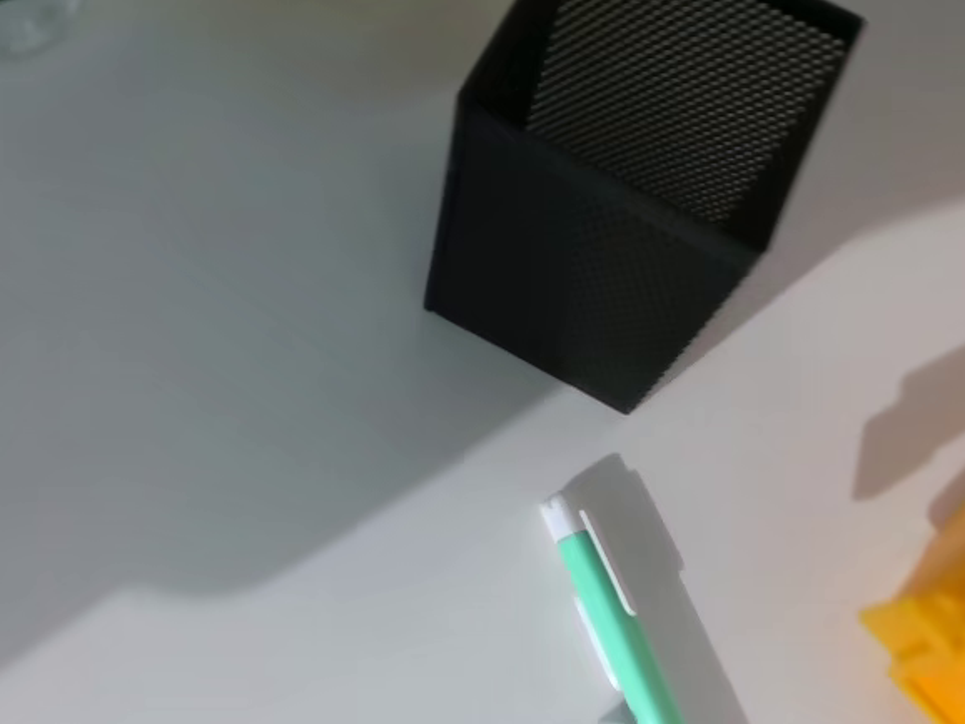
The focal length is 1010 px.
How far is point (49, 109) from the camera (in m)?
0.320
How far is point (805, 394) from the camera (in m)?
0.315
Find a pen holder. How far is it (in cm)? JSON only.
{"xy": [640, 105], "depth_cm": 28.1}
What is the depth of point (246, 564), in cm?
27.1
